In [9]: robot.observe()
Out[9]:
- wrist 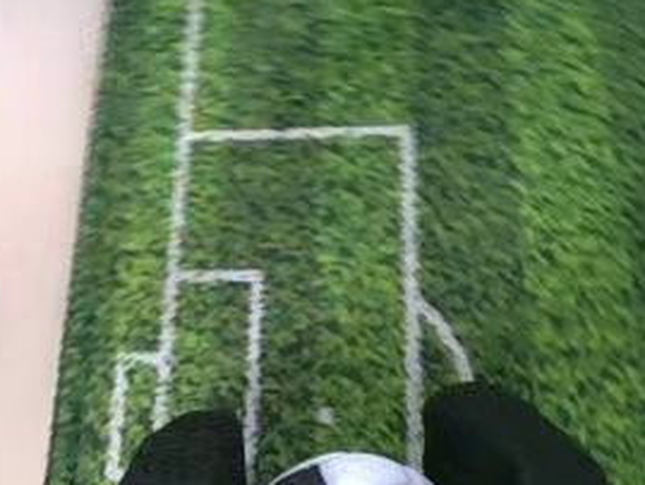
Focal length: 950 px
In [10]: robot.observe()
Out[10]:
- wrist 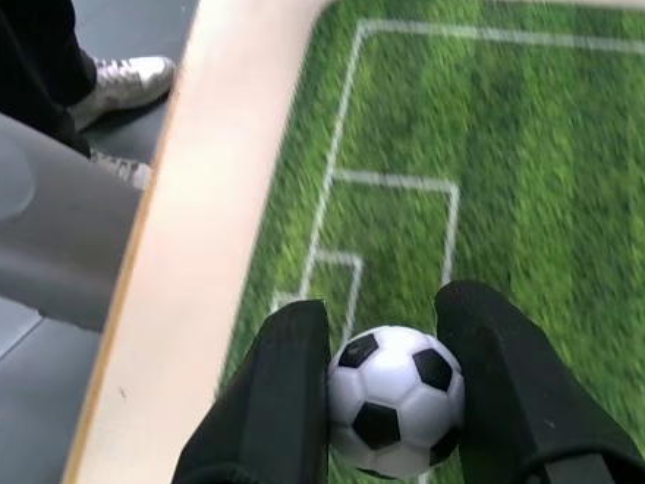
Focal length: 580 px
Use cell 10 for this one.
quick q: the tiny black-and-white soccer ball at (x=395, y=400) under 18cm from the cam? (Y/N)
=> Y.
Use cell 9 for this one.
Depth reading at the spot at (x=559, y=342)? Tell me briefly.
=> The camera is 10.9cm from the spot at (x=559, y=342).
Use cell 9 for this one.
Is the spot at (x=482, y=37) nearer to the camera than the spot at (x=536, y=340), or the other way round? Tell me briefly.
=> The spot at (x=536, y=340) is the nearer one.
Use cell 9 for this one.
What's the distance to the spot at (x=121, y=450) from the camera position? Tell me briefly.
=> Approximately 10.6cm.
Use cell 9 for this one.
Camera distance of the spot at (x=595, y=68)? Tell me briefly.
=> The spot at (x=595, y=68) sits about 12.6cm away.
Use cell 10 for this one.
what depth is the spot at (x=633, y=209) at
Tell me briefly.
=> It's roughly 14.0cm from the lens.
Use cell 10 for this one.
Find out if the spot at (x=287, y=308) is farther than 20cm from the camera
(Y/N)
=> N.
